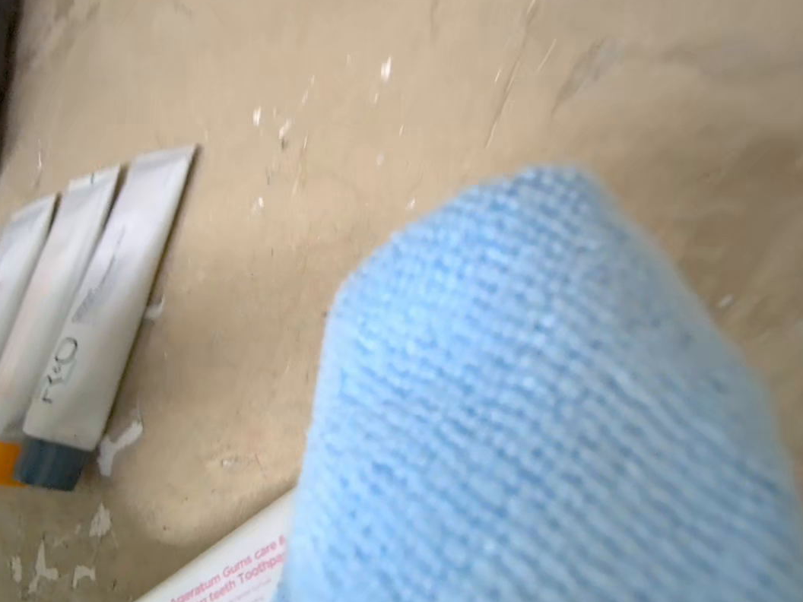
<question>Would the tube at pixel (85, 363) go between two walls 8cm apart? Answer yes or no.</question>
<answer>yes</answer>
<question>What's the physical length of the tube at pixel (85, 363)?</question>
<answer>About 17.0cm.</answer>
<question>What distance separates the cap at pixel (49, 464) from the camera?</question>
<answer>Looks like 22.8cm.</answer>
